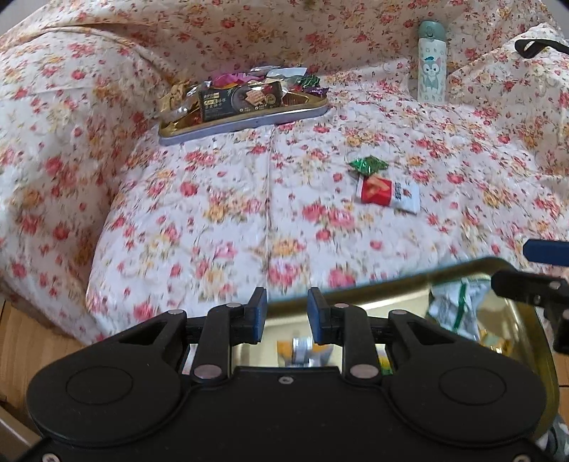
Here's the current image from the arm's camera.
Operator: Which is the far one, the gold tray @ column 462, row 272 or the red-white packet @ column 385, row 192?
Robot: the red-white packet
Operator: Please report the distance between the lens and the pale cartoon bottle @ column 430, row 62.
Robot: 41.0 centimetres
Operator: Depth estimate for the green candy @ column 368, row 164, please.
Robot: 32.6 centimetres
